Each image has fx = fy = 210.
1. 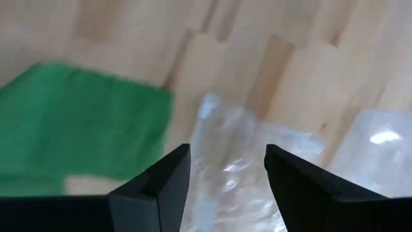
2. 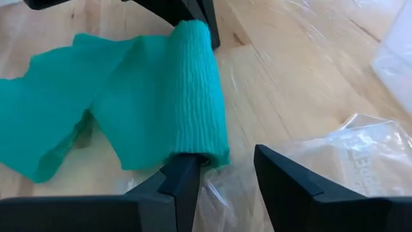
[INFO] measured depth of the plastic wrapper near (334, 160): 11 centimetres
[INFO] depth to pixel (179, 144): 10 centimetres
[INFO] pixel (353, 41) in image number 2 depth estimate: 16 centimetres
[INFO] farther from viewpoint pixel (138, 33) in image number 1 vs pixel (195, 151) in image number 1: pixel (195, 151) in image number 1
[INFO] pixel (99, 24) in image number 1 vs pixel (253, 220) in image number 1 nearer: pixel (99, 24) in image number 1
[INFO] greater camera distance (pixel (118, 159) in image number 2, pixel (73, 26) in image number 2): pixel (73, 26) in image number 2
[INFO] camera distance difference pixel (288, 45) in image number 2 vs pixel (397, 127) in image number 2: 5 centimetres
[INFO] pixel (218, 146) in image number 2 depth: 10 centimetres
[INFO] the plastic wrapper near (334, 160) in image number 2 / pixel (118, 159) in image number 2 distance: 12 centimetres
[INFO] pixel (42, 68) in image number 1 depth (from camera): 18 centimetres
